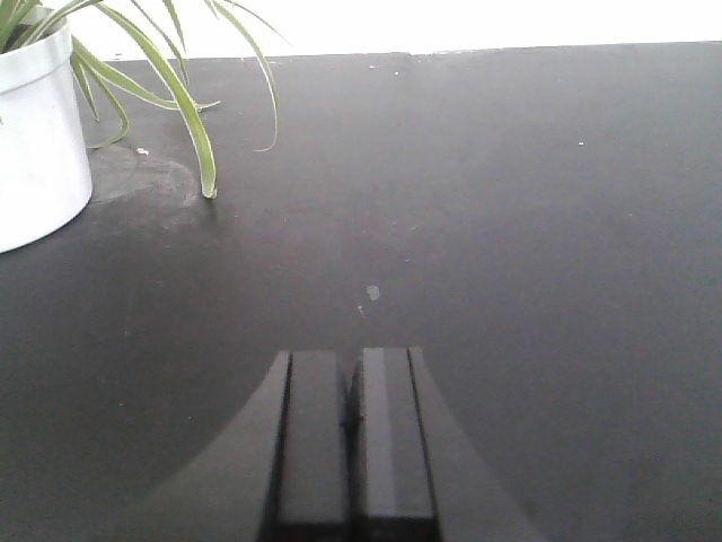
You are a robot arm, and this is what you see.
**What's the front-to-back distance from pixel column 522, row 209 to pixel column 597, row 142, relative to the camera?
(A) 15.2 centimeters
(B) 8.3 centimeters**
(B)

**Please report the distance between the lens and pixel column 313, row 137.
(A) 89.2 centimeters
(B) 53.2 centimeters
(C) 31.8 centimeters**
(B)

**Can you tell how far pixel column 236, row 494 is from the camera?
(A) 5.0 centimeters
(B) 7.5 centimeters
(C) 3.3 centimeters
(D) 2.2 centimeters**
(B)

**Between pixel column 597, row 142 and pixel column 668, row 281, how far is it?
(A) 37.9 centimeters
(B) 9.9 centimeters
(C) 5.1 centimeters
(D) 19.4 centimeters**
(D)

